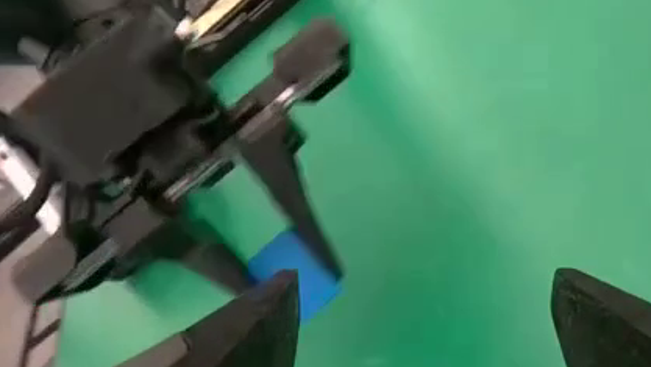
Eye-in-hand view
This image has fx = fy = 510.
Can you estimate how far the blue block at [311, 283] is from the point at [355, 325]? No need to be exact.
I get 68 millimeters.
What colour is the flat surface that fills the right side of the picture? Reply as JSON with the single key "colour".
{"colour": "green"}
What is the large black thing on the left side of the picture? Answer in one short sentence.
It is a robotic gripper with two fingers.
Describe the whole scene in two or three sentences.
A black robotic gripper reaches in from the left and holds a small blue block between its two fingers. Beneath it is a plain green surface that fills most of the view. Dark tips of another gripper, probably the one carrying the camera, show at the bottom edge.
